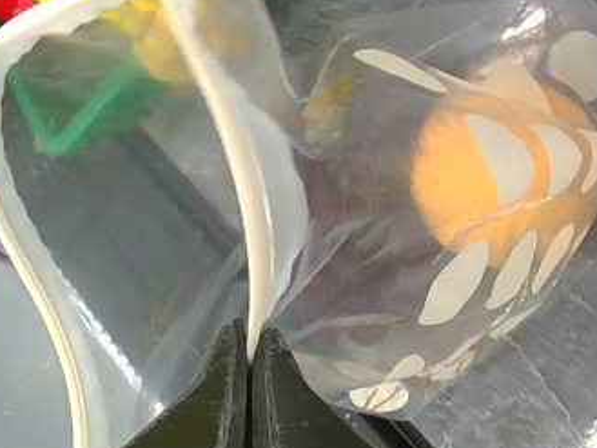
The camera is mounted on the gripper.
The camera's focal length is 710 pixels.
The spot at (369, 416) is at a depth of 40.3 cm.
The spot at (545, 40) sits 33.4 cm from the camera.
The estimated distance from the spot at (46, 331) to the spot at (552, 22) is 41.9 cm.
